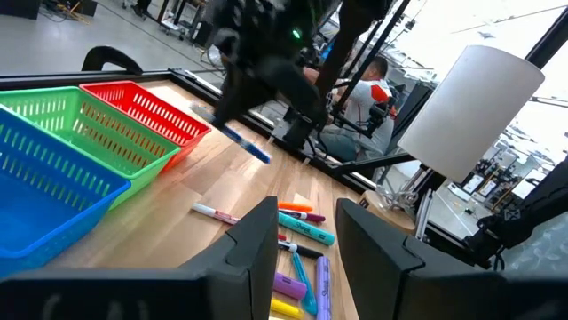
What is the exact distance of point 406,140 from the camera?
2.074ft

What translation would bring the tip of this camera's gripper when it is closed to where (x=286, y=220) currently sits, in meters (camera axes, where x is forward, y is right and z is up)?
(0.337, -0.010, -0.070)

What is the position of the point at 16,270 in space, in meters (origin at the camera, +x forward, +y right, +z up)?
(0.181, -0.171, -0.069)

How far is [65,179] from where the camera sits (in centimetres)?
26.5

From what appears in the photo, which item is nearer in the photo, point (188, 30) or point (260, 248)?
point (260, 248)

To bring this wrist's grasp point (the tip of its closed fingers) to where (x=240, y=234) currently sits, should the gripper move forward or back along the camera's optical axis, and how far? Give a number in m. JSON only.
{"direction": "back", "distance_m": 0.036}

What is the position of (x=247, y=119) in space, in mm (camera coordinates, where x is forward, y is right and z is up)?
(767, -103, 114)

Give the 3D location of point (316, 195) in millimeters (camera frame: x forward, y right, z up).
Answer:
(624, 66, -71)

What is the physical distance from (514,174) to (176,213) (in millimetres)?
4944

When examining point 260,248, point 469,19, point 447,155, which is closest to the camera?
point 260,248

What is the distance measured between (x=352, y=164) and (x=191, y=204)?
0.50 meters

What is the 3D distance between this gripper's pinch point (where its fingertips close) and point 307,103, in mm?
189

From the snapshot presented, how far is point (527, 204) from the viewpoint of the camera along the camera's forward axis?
74.5 cm

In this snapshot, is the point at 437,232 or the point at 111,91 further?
the point at 437,232

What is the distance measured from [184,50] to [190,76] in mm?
4484

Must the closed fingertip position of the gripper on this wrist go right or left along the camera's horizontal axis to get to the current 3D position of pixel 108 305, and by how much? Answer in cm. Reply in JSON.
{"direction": "left", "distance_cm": 3.2}

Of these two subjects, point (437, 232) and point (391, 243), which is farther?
point (437, 232)

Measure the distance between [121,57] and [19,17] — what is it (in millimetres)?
3355

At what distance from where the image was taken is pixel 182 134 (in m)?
0.47

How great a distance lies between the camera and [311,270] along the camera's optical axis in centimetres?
38.8

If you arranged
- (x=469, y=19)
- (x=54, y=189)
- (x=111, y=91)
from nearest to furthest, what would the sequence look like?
(x=54, y=189) < (x=111, y=91) < (x=469, y=19)

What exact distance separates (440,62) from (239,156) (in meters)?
4.34

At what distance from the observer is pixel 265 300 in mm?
79

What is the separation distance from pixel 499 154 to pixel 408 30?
218.7 centimetres

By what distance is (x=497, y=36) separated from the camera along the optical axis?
3742mm

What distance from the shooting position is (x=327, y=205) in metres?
0.61

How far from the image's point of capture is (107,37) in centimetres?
358.4
